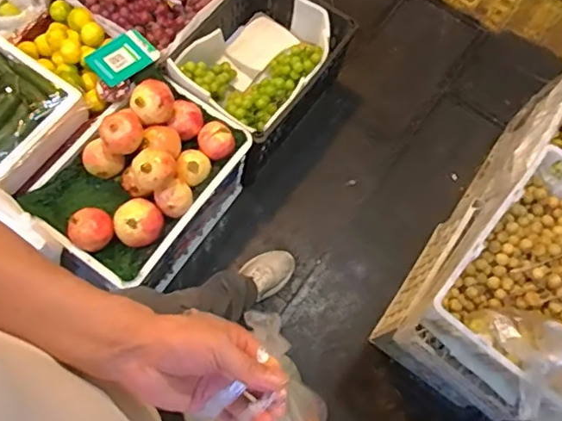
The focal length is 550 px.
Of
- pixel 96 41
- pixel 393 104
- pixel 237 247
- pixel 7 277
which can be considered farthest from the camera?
pixel 393 104

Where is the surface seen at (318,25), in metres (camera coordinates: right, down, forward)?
(0.108, -0.542, 1.603)

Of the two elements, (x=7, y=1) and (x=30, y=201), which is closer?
(x=30, y=201)

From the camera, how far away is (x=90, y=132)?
1.330m

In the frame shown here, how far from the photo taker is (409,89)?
1.843m

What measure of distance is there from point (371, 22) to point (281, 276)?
0.983 metres

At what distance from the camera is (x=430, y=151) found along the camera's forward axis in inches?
69.78

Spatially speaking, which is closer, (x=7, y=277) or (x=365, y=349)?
(x=7, y=277)

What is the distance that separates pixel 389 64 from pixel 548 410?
1.150 m

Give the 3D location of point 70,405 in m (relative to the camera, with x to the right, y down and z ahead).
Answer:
(-0.143, 0.132, 0.369)

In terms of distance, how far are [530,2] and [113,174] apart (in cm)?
168.1

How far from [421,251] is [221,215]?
58.6 centimetres

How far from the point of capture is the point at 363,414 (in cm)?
148.3

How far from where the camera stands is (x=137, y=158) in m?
1.227

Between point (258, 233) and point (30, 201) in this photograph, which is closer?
point (30, 201)

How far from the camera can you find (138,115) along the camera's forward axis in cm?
126.3

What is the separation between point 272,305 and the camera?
5.100 feet

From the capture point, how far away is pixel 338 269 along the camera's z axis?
5.312 ft

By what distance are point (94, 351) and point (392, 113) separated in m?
1.527

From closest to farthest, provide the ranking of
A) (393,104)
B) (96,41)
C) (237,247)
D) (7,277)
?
(7,277) → (96,41) → (237,247) → (393,104)

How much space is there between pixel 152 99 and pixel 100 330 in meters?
0.931

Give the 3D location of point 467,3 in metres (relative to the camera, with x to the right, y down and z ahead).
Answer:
(0.677, -0.758, 2.038)

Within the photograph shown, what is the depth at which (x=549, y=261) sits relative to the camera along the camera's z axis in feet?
3.974
